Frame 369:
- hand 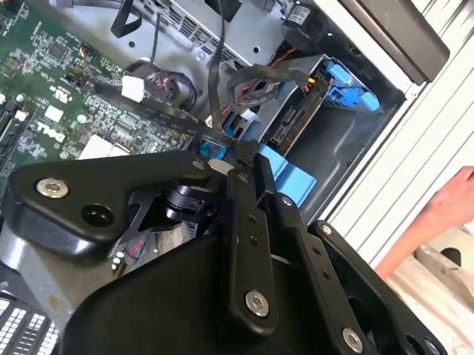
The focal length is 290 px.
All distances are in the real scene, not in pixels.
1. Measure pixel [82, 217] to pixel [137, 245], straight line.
8.3 inches.
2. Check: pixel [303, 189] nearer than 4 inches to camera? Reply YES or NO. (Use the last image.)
NO.
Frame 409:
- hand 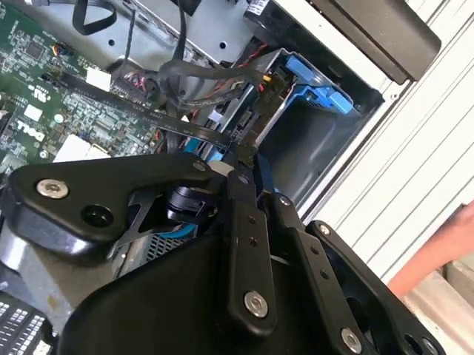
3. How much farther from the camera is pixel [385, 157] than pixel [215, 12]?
6.5 inches.
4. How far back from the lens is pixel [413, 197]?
15.6 inches.
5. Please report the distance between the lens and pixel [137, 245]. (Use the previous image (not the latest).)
10.4 inches.
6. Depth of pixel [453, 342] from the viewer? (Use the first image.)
22.7 inches.
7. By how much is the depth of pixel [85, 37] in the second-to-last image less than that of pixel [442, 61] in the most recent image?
2.7 inches.
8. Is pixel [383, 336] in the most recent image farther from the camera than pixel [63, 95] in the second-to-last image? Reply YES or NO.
NO.
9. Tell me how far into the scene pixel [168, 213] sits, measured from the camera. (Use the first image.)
4.1 inches.
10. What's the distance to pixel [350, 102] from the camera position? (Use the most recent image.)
7.1 inches.
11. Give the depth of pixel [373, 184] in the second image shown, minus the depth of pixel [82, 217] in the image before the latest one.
12.5 inches.
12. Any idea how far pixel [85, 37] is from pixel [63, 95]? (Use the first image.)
2.3 inches.
